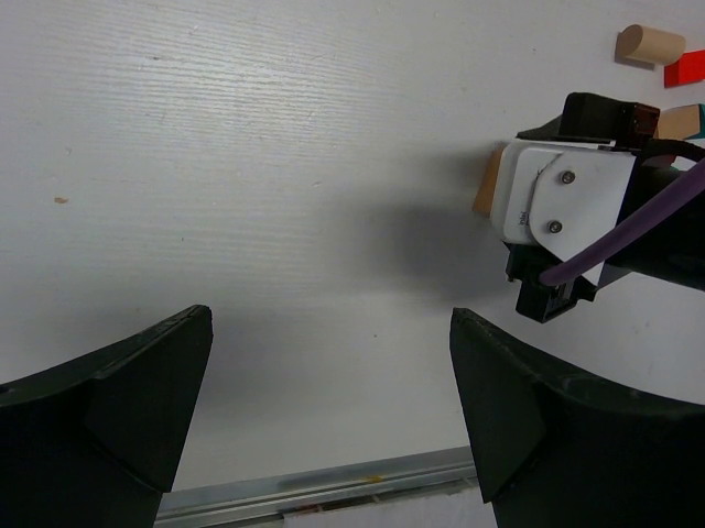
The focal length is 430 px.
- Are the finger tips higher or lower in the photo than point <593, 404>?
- higher
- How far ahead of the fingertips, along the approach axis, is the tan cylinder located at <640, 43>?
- 27.8 centimetres
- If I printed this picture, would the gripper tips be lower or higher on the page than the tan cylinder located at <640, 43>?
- lower
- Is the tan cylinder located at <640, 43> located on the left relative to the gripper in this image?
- nope
